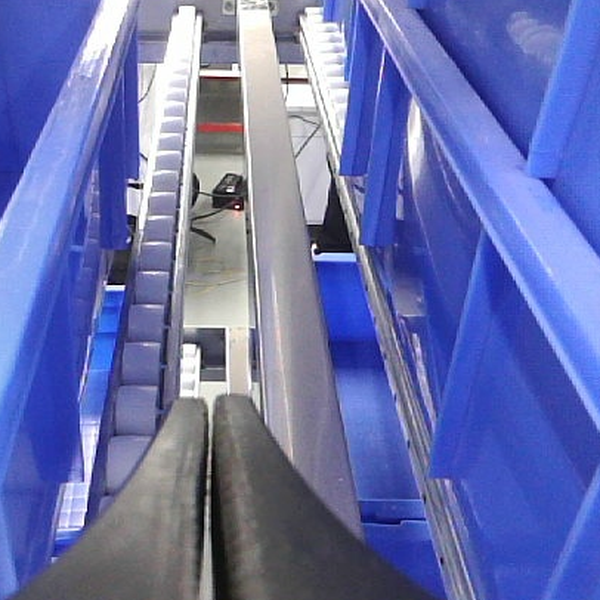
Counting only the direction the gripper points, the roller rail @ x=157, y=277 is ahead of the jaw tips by 0.363 metres.
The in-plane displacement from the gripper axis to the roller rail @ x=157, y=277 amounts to 0.030 metres to the left and 0.116 metres down.
